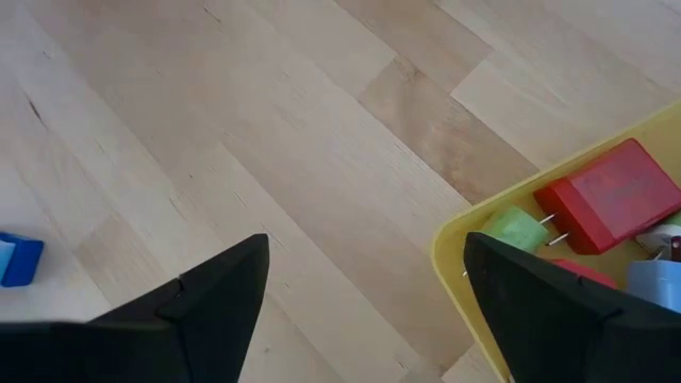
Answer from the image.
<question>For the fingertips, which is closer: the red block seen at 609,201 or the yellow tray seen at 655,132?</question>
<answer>The answer is the red block.</answer>
